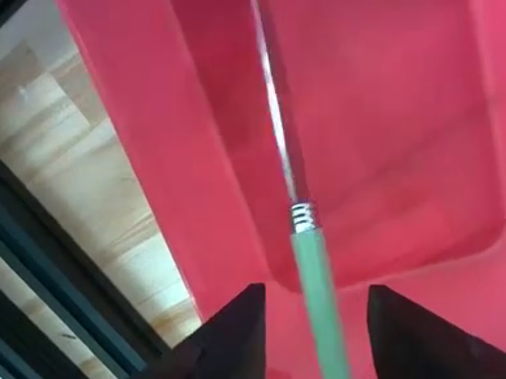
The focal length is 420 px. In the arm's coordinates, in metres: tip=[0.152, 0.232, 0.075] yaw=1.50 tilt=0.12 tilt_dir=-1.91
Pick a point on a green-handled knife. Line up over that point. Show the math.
Green-handled knife: pixel (308, 255)
Where the gripper would land: (320, 278)
Error right in the picture ≈ -0.003 m
Error up in the picture ≈ 0.006 m
Picture right, in the arm's axes = (cos(yaw), sin(yaw)) = (cos(1.50), sin(1.50)) = (0.071, 0.997)
Picture up, in the arm's axes = (-sin(yaw), cos(yaw)) = (-0.997, 0.071)
Move = error right · picture right + error up · picture up = -0.003 · (0.071, 0.997) + 0.006 · (-0.997, 0.071) = (-0.006, -0.003) m
Goal = tip + move = (0.152, 0.232) + (-0.006, -0.003) = (0.146, 0.229) m
Length of the move = √((-0.006)² + (-0.003)²) = 0.007 m
Lined up before moving (within 0.02 m)? 0.007 < 0.02, so yes
